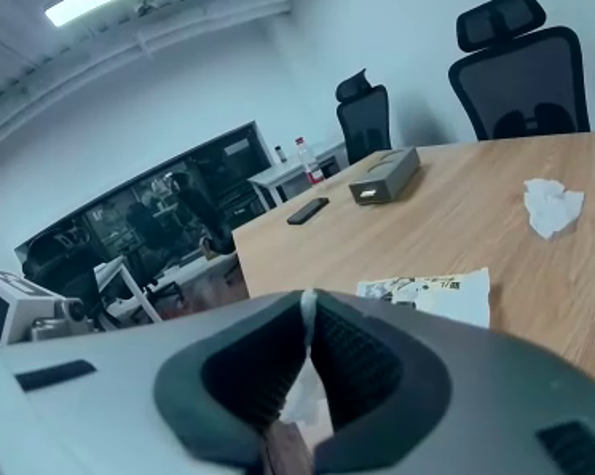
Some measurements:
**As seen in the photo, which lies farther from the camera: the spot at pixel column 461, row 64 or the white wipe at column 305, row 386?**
the spot at pixel column 461, row 64

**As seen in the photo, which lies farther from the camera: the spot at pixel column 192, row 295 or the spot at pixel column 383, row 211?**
the spot at pixel column 192, row 295

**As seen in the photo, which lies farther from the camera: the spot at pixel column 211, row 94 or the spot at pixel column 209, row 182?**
the spot at pixel column 209, row 182

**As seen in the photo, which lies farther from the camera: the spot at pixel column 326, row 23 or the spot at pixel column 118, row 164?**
the spot at pixel column 118, row 164

